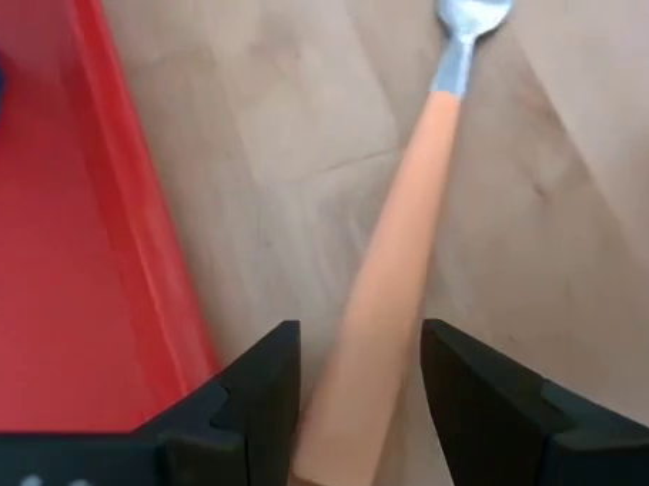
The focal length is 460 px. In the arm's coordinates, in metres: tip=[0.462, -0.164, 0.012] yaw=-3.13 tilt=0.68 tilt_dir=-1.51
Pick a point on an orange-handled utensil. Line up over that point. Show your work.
Orange-handled utensil: at (391, 271)
Where the gripper would land: (359, 337)
Offset right in the image ≈ 0.008 m
Offset up in the image ≈ 0.017 m
Image right, in the arm's axes = (cos(yaw), sin(yaw)) = (cos(-3.13), sin(-3.13)) = (-1.000, -0.012)
Image up, in the arm's axes = (-sin(yaw), cos(yaw)) = (0.012, -1.000)
Move = offset right * image right + offset up * image up = 0.008 * (-1.000, -0.012) + 0.017 * (0.012, -1.000) = (-0.008, -0.017) m
Goal = tip + move = (0.462, -0.164) + (-0.008, -0.017) = (0.454, -0.181) m
Length of the move = sqrt((-0.008)^2 + (-0.017)^2) = 0.019 m
Lined up already (within 0.02 m)? 0.019 < 0.02, so yes
